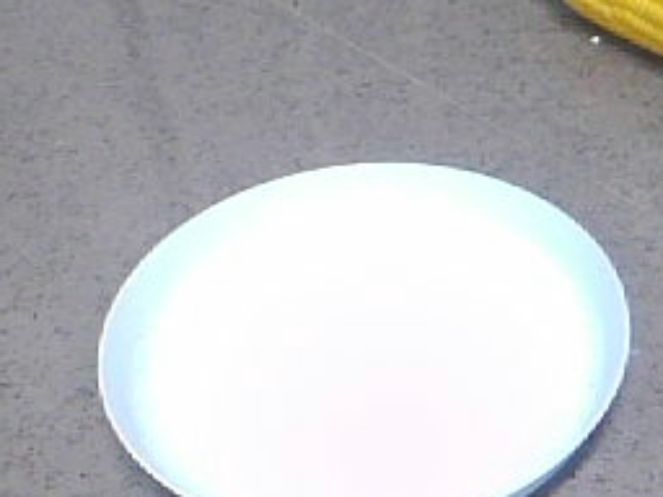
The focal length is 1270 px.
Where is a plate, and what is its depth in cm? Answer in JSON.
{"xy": [356, 355], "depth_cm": 45.2}
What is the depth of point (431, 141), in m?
0.54
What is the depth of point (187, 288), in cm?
47.5
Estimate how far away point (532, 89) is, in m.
0.56
